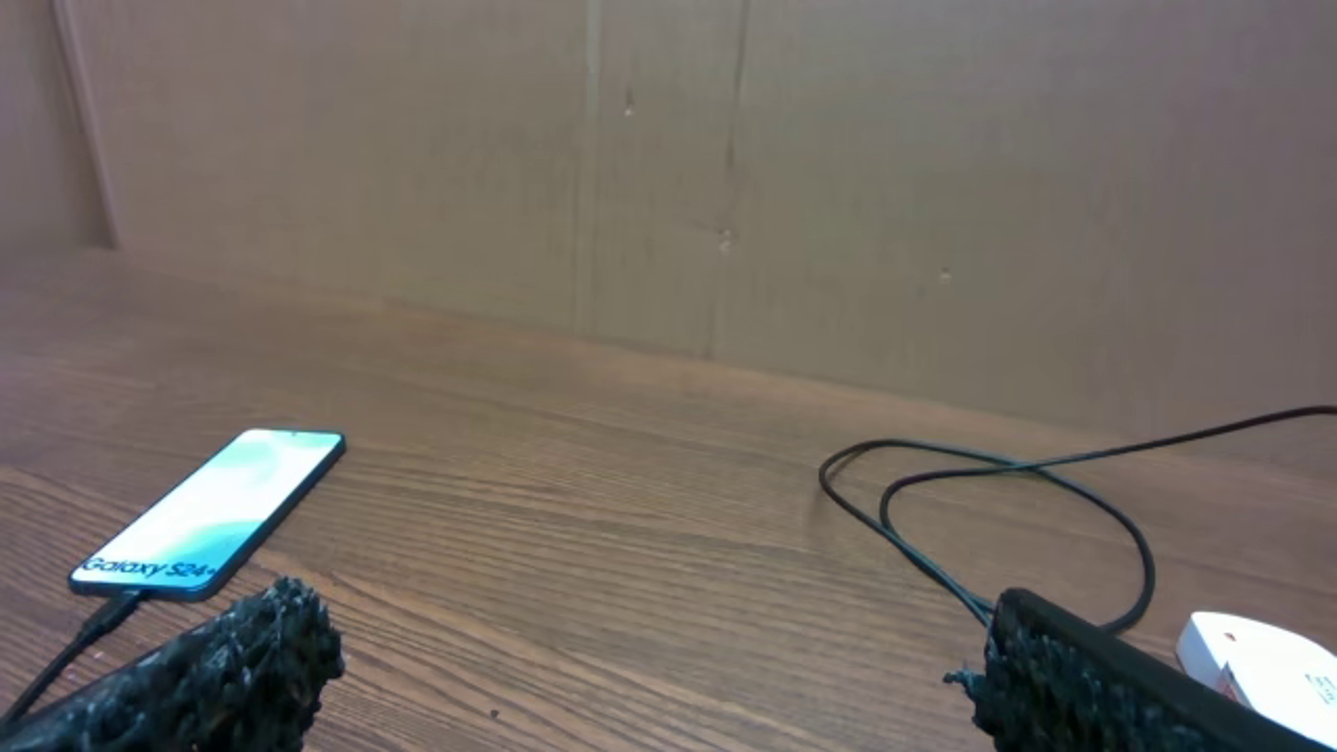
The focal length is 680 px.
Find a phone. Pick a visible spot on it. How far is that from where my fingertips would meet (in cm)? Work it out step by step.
Where the fingertips would meet: pixel (661, 622), depth ≈ 9.5 cm
Phone: pixel (182, 546), depth ≈ 37.1 cm
Forward = object depth - fingertip depth = 37.1 - 9.5 = 27.6 cm
Right of the fingertips ≈ -26.5 cm
Down from the fingertips ≈ 6.1 cm
Distance = √(forward² + right² + down²) = √(27.6² + (-26.5)² + 6.1²) = 38.7 cm
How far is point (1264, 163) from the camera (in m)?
0.46
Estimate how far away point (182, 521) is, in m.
0.39
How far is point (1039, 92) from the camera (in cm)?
49.0
